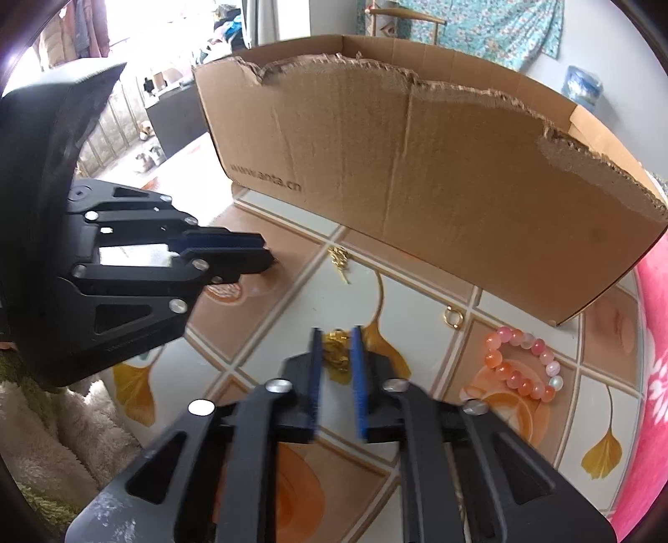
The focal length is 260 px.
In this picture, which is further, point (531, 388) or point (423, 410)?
point (531, 388)

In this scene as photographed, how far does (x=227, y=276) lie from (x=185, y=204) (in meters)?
0.106

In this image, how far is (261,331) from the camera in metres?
0.133

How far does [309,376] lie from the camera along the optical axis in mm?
87

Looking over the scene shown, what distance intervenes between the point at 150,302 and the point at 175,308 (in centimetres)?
1.2

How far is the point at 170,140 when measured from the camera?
0.988 metres

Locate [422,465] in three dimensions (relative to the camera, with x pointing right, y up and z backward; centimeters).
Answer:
(2.0, -4.7, -4.8)

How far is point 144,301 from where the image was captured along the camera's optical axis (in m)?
0.081

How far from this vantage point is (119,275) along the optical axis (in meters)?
0.077

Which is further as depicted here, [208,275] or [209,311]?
[209,311]

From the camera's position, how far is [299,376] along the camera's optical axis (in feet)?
0.287

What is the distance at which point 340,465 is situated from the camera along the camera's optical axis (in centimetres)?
9.2

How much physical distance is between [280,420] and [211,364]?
0.242ft

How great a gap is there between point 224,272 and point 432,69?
26.9 cm

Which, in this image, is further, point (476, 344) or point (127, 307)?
point (476, 344)

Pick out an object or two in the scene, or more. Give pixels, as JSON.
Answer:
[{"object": "cardboard box", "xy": [418, 167]}]

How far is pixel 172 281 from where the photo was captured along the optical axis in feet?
0.306

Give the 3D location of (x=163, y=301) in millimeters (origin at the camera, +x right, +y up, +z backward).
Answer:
(-73, -11, -87)
